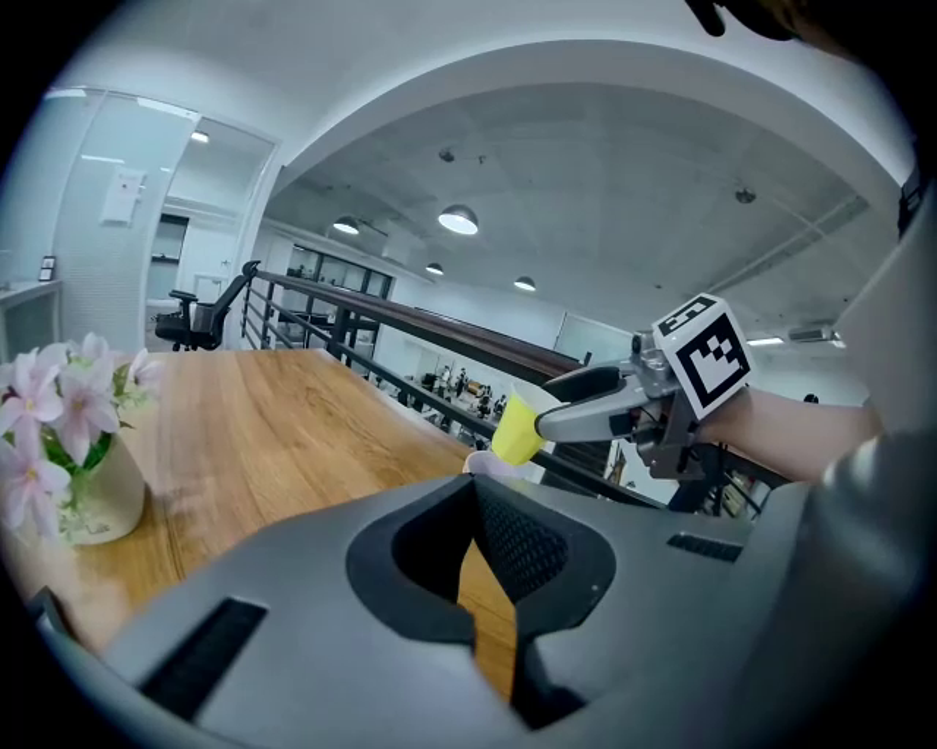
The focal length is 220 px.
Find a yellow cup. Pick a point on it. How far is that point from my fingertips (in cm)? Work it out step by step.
Where the fingertips would meet: at (484, 472), depth: about 11.0 cm
Yellow cup: at (516, 443), depth: about 21.7 cm
Forward = object depth - fingertip depth = 21.7 - 11.0 = 10.7 cm
Right of the fingertips: about 4.0 cm
Down from the fingertips: about 2.2 cm
Total distance = sqrt(forward^2 + right^2 + down^2) = sqrt(10.7^2 + 4.0^2 + 2.2^2) = 11.6 cm
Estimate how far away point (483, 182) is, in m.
3.081
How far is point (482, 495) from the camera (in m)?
0.094
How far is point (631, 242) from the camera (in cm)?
330.5
